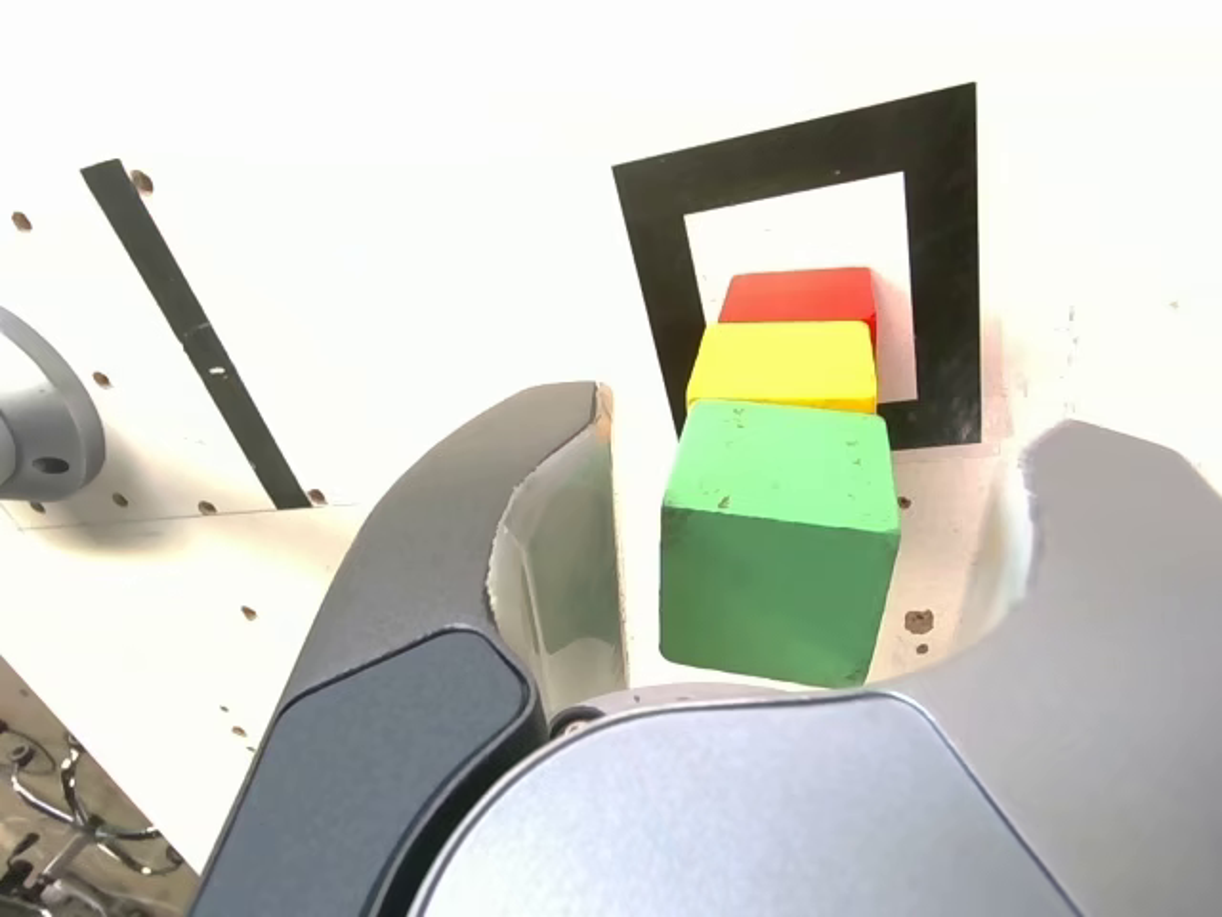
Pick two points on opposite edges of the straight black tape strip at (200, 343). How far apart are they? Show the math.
Physical size ≈ 14.8 cm
Edge pixels: (98, 165), (295, 506)
Size in pixels = √((295 − 98)² + (506 − 165)²) = 394 px
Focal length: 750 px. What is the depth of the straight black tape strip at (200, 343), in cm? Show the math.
Depth = focal length × physical size ÷ size in pixels = 750 × 14.8 ÷ 394 = 28.2 cm
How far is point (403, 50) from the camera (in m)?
0.21
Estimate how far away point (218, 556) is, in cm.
36.4
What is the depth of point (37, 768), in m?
2.04
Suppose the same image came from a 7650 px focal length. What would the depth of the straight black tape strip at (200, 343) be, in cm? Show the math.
Depth = focal length × physical size ÷ size in pixels = 7650 × 14.8 ÷ 394 = 287.4 cm
